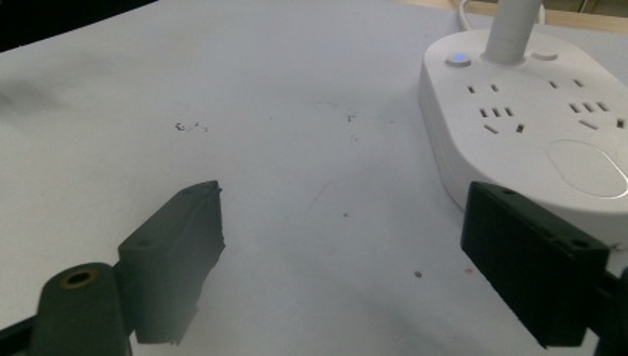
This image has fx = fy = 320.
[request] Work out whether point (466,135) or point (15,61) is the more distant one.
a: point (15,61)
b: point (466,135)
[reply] a
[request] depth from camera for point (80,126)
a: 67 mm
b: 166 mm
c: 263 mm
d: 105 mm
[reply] c
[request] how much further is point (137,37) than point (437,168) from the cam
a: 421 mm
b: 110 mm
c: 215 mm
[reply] c
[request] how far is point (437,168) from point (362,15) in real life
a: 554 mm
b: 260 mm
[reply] b
